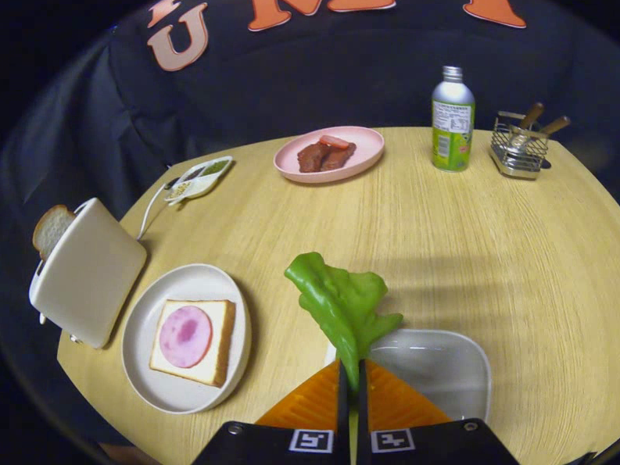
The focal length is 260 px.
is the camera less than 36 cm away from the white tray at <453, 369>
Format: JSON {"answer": true}
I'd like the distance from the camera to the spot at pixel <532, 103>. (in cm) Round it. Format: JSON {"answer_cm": 36}
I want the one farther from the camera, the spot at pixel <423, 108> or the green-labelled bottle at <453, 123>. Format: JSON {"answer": "spot at pixel <423, 108>"}
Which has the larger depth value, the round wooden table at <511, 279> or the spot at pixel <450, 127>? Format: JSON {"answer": "spot at pixel <450, 127>"}
